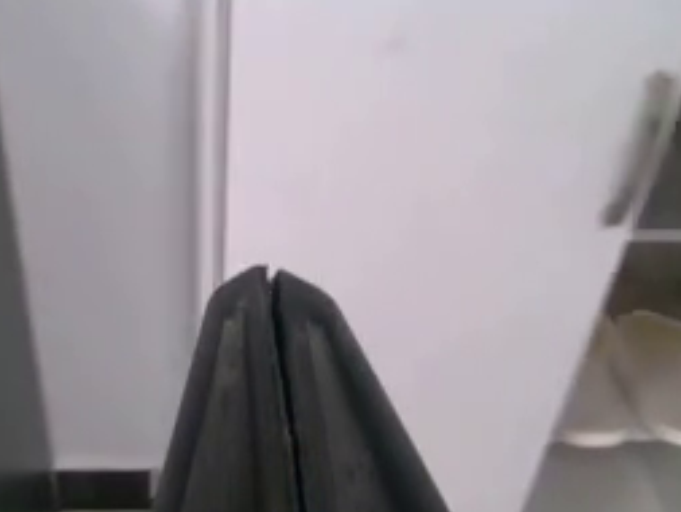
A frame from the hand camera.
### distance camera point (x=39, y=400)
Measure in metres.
approximately 0.888 metres

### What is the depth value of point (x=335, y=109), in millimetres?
approximately 470 millimetres

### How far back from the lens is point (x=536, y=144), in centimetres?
approximately 50.5 centimetres

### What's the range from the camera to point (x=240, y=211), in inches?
approximately 19.5 inches

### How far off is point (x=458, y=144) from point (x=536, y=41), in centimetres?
approximately 6.3 centimetres

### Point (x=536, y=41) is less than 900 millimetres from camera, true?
yes

